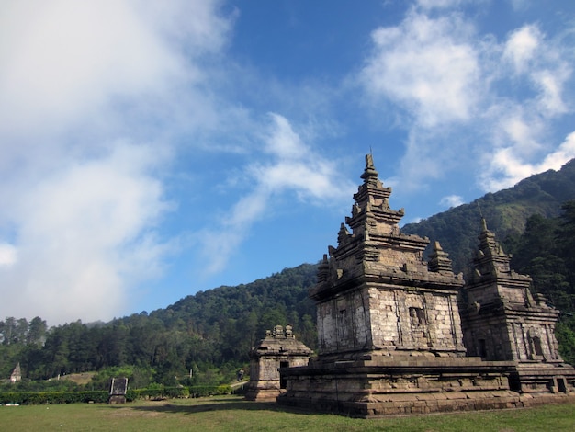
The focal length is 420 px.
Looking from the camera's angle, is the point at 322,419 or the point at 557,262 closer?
the point at 322,419

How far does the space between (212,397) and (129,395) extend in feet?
25.5

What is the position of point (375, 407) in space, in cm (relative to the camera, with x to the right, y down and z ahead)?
(290, 633, 1374)

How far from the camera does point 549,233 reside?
7181cm

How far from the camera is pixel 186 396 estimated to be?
43.7 meters

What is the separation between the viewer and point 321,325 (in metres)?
21.1

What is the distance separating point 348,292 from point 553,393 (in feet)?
43.3

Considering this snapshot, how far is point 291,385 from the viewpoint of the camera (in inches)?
803

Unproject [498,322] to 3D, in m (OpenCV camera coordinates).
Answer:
(13.27, 6.68, 26.19)

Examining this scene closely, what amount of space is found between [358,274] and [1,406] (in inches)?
1317

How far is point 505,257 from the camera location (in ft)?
96.1

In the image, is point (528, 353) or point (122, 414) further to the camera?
point (528, 353)

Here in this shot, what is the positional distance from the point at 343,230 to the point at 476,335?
12653 millimetres

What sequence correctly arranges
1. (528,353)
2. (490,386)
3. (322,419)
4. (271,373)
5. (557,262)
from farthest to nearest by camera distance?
(557,262), (271,373), (528,353), (490,386), (322,419)

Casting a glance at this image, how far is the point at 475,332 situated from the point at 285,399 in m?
14.3

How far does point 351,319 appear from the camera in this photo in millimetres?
18547

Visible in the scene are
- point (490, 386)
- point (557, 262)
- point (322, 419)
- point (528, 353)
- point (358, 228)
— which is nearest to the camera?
point (322, 419)

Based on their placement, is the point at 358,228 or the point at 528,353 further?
the point at 528,353

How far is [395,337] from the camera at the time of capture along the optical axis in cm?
1750

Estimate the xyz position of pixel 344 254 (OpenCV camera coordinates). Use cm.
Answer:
(293, 194, 2120)

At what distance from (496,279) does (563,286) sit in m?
42.5

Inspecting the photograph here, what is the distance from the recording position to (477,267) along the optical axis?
2970 cm

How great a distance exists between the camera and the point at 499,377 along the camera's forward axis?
1733 cm
